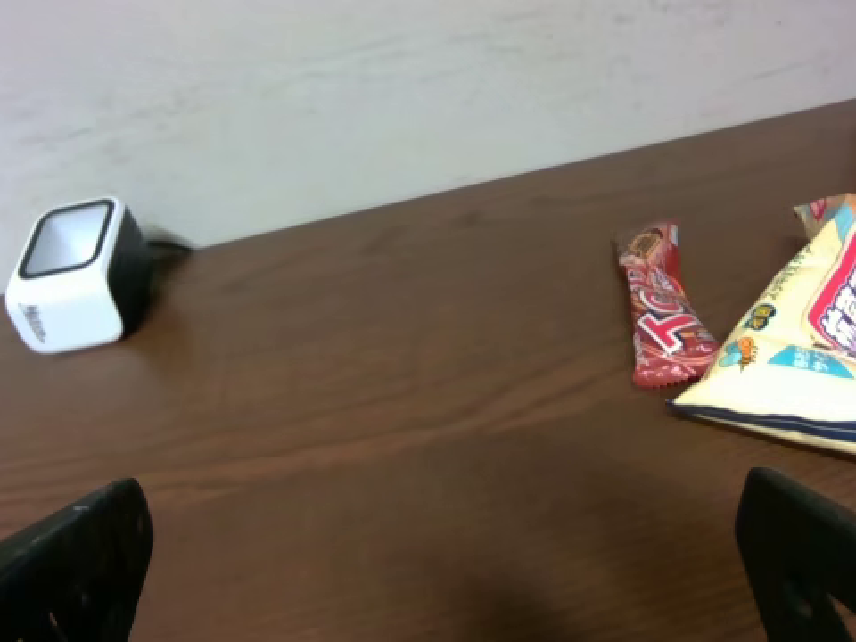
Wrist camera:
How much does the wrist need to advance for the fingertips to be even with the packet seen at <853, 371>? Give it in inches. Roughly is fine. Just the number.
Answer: 6
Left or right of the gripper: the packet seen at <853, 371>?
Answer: right
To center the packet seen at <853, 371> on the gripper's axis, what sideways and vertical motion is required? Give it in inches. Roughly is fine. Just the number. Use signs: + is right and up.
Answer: 7, -2
